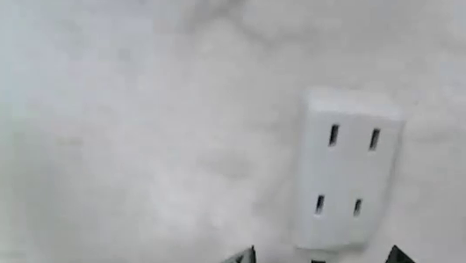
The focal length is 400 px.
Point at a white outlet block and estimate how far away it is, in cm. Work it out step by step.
Position in the image: (345, 171)
Opposite edges: (296, 165), (391, 179)
Apparent size = sqrt((391 - 296)^2 + (179 - 165)^2) = 96 px
Actual size ≈ 3.1 cm
Distance from the camera = focal length * actual size / apparent size = 400 * 3.1 / 96 = 12.9 cm
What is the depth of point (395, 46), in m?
0.11
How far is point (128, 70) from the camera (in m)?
0.11
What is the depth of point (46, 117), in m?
0.12
